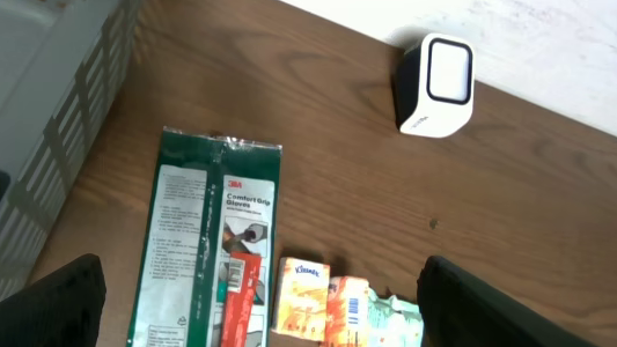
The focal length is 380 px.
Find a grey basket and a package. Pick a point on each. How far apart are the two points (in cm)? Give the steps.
Grey basket: at (13, 5), depth ≈ 41.3 cm
Package: at (300, 300), depth ≈ 37.9 cm
Gap across the image ≈ 44.3 cm
Depth gap = 41.3 − 37.9 = 3.4 cm
Straight-line distance = √(gap across the image² + depth gap²) = √(44.3² + 3.4²) = 44.4 cm
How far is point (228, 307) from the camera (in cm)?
36.9
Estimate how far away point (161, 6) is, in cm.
49.5
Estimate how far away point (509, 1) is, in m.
0.482
